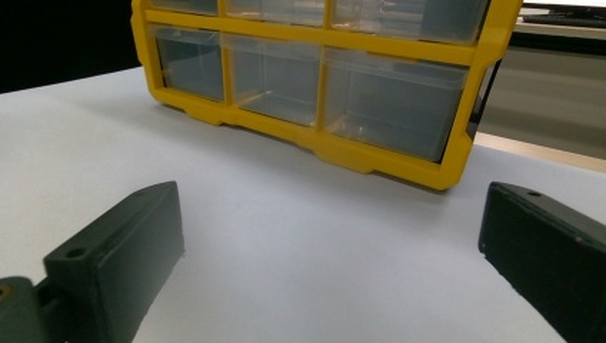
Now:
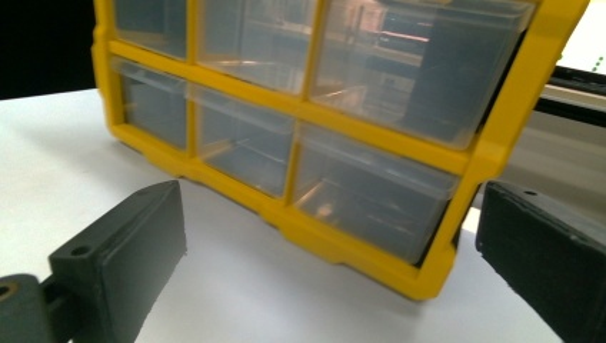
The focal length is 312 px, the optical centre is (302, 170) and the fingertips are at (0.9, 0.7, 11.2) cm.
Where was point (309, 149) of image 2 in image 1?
[335, 68]
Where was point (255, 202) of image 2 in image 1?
[290, 133]
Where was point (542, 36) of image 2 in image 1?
out of view
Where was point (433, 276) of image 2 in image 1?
[453, 164]
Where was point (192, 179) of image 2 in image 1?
[231, 124]
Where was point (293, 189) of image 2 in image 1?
[324, 114]
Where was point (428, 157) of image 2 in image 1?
[439, 56]
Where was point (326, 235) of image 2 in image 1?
[358, 148]
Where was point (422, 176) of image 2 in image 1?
[436, 73]
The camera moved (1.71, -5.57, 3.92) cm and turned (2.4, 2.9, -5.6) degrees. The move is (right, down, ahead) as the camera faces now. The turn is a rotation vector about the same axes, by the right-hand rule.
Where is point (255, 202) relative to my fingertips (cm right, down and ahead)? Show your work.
Same point in image 1: (290, 133)
Lens distortion: small
With the camera's turn undone = (290, 133) rotated by (-2.4, -2.9, 5.6) degrees = (277, 144)
Parallax in y = 144 - 202 = -58 px
Pixels from centre = 144 - 170 = -26 px
Depth = (focal length * move down - pixels from centre * move ahead) / parallax = (312 * (-5.57) - (-26) * 3.92) / (-58) = (-1737.84 - (-101.92)) / (-58) = -1635.92 / (-58) = 28.2 cm
Right of the camera = (x - centre x) * depth / focal length = (255 - 302) * 28.2 / 312 = -4.2 cm
Down from the camera = (y - centre y) * depth / focal length = (202 - 170) * 28.2 / 312 = 2.9 cm
From the fingertips = (right, down, depth) - fingertips = (-4.2, 2.9, 28.2) - (0.9, 0.7, 11.2) = (-5.1, 2.2, 17.0) cm
Between the fingers? no
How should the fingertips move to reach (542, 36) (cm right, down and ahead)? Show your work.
Same point in image 1: out of view, so can't triangulate
Depth by eye ~ 14.5 cm
Right of the camera ~ 11.3 cm
Down from the camera ~ -6.3 cm
From the fingertips = (right, down, depth) - fingertips = (11.3, -6.3, 14.5) - (0.9, 0.7, 11.2) = (10.4, -7.0, 3.3) cm
Between the fingers? no
